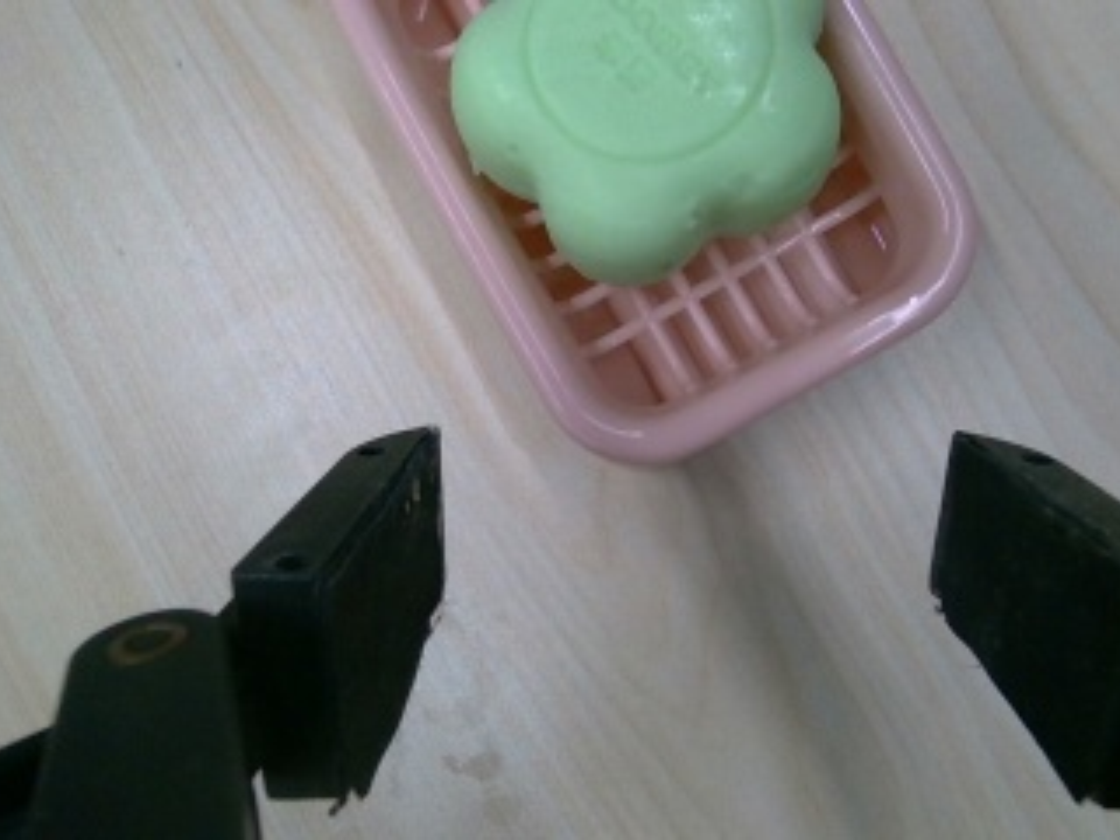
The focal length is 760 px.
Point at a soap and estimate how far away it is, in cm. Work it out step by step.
Location: (645, 120)
Edges: (463, 143), (838, 143)
Apparent size = 838 − 463 = 375 px
Physical size ≈ 6.1 cm
Distance = focal length × physical size / apparent size = 760 × 6.1 / 375 = 12.4 cm
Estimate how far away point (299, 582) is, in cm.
6.4
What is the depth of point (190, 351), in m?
0.17
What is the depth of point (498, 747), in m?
0.17
